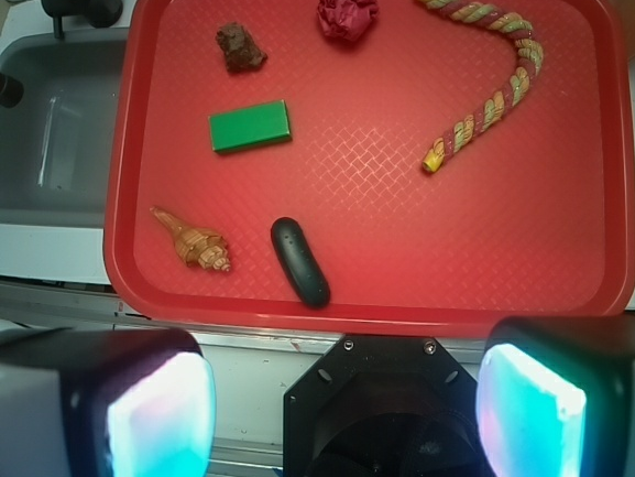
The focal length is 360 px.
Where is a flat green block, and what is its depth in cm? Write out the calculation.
Location: (251, 127)
Endpoints: (211, 135), (289, 119)
Apparent size = √((289 - 211)² + (135 - 119)²) = 80 px
Physical size ≈ 6.2 cm
Depth = focal length · physical size / apparent size = 360 · 6.2 / 80 = 27.9 cm
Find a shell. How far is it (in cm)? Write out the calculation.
Location: (194, 240)
Endpoints: (182, 260), (195, 227)
Apparent size = √((195 - 182)² + (260 - 227)²) = 35 px
Physical size ≈ 2.5 cm
Depth = focal length · physical size / apparent size = 360 · 2.5 / 35 = 25.7 cm
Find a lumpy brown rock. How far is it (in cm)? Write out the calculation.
Location: (240, 46)
Endpoints: (231, 22), (250, 71)
Apparent size = √((250 - 231)² + (71 - 22)²) = 53 px
Physical size ≈ 3.9 cm
Depth = focal length · physical size / apparent size = 360 · 3.9 / 53 = 26.5 cm
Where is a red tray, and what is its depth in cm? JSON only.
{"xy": [572, 170], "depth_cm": 28.6}
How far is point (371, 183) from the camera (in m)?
0.288
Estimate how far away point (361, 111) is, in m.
0.294
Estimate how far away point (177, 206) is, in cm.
29.1
